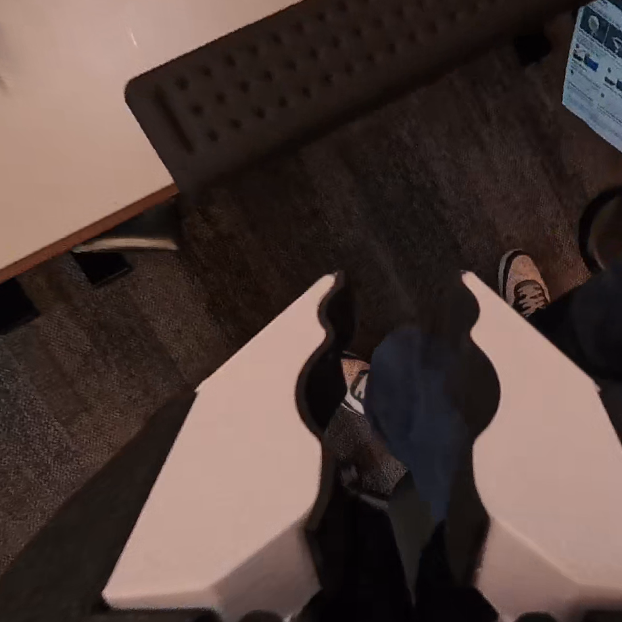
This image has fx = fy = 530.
Operator: Estimate the true distance between the spot at (139, 148) and the spot at (91, 329). Roughly is fine.
Robot: 75 cm.
Operator: Estimate the true distance between the spot at (195, 272) and the spot at (500, 19). Roughly is fine.
Robot: 82 cm.
Operator: Estimate the true distance between the spot at (475, 599) and the spot at (389, 119). Roughly is fine.
Robot: 103 cm.
Operator: Checking: how far is the spot at (91, 329) from my camera right now? Roughly is fine.
Robot: 115 cm.
Operator: How much farther than the spot at (139, 148) is the spot at (389, 119) from the camera? Roughly is fine.
Robot: 70 cm.
